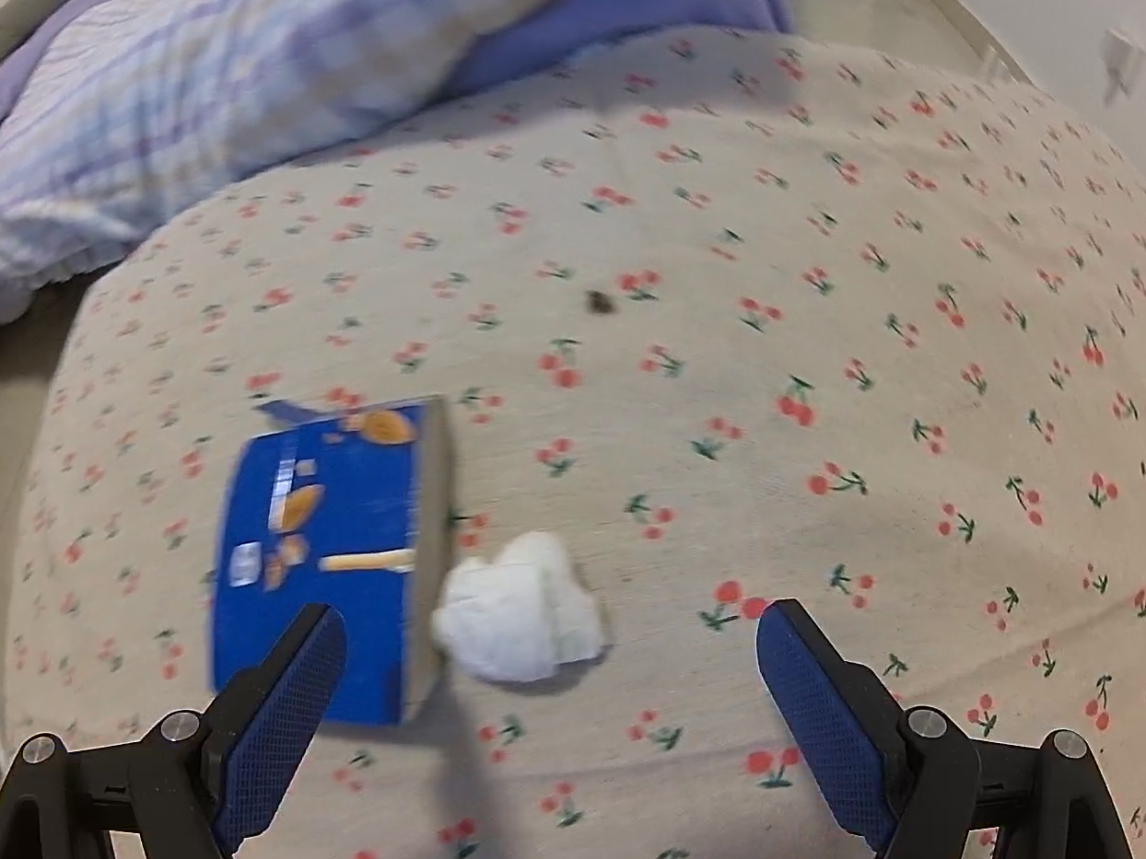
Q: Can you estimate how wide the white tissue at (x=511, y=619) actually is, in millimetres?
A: 39 mm
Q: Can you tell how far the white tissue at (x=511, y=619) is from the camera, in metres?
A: 0.135 m
